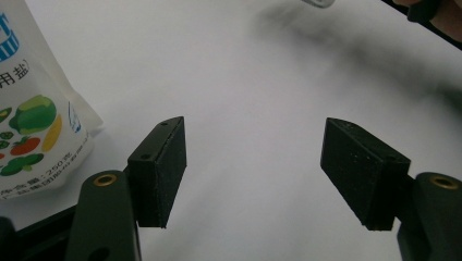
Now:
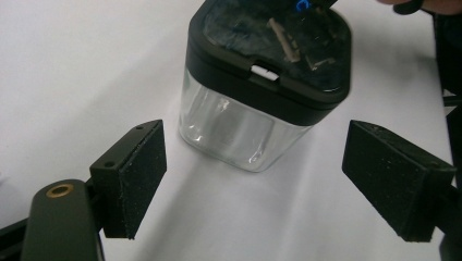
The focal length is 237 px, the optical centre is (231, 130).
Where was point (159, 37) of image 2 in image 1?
[224, 43]
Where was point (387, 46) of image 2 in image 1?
[424, 83]
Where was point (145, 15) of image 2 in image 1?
[215, 23]
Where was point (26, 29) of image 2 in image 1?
[128, 22]
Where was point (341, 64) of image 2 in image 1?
moved
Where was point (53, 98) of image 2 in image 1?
[141, 77]
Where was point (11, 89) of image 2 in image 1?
[114, 65]
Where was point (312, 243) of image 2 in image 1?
[322, 231]
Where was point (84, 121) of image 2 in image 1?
[161, 98]
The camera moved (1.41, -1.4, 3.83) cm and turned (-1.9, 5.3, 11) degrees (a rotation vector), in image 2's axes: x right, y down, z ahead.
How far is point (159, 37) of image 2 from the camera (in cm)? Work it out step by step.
Same point in image 1: (224, 43)
Lens distortion: small
With the camera's turn undone = (224, 43) rotated by (1.9, -5.3, -11) degrees = (184, 38)
Disparity in x = 184 − 159 = 25 px
Pixels from centre = 184 − 231 = -47 px
Depth = (focal length × move right − pixels from centre × move ahead) / disparity = (237 × 1.41 − (-47) × 3.83) / 25 = (334.17 − (-180.01)) / 25 = 514.18 / 25 = 20.6 cm
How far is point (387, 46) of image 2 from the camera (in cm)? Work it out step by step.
Same point in image 1: (424, 83)
Lens distortion: small
With the camera's turn undone = (424, 83) rotated by (1.9, -5.3, -11) degrees = (379, 46)
Disparity in x = 379 − 387 = -8 px, too small to triangulate
Depth by eye ≈ 29.9 cm
